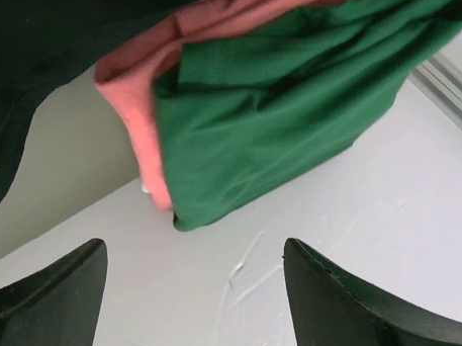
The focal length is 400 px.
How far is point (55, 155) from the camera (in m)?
0.257
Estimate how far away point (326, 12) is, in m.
0.210
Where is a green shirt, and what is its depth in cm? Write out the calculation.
Pixel: (257, 107)
Edge pixels: (162, 148), (453, 36)
Size in pixels = sqrt((453 - 162)^2 + (148 - 36)^2) = 312 px
Actual size ≈ 17.3 cm
Distance from the camera = focal length * actual size / size in pixels = 400 * 17.3 / 312 = 22.2 cm
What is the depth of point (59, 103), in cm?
21.9
